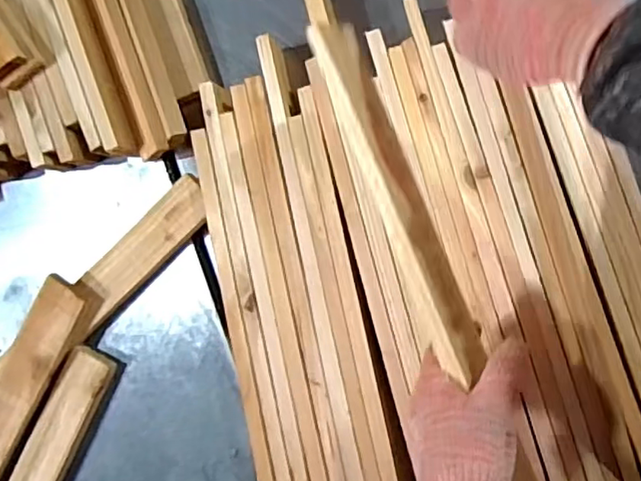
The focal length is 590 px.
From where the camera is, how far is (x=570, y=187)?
519mm

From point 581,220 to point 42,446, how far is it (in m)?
0.60

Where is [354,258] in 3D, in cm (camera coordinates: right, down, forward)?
(3.7, 1.7, 57.3)

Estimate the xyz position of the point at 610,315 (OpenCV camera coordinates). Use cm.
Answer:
(26.8, 6.9, 51.1)

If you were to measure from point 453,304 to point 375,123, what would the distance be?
155 mm

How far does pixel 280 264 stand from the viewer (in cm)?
59.2

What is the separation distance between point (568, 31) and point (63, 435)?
0.64 metres

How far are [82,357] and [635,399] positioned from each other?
21.89 inches

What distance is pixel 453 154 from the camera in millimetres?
547

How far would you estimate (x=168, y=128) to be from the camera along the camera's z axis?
623mm

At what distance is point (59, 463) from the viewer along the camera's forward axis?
691 millimetres

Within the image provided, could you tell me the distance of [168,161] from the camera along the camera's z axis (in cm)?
66.6

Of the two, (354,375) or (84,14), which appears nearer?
(354,375)

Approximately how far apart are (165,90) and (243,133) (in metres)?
0.10

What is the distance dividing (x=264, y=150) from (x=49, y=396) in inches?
13.81

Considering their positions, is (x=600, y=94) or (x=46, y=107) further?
(x=46, y=107)

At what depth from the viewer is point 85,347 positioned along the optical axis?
680 millimetres

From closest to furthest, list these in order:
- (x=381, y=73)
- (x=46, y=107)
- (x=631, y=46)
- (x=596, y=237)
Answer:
(x=631, y=46) → (x=596, y=237) → (x=381, y=73) → (x=46, y=107)

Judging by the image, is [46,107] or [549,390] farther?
[46,107]

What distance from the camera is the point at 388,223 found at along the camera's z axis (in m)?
0.45

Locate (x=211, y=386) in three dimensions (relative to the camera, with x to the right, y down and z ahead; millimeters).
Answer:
(-108, 153, 656)

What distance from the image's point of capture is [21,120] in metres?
0.65

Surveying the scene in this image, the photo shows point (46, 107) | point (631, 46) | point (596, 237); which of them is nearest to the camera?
point (631, 46)
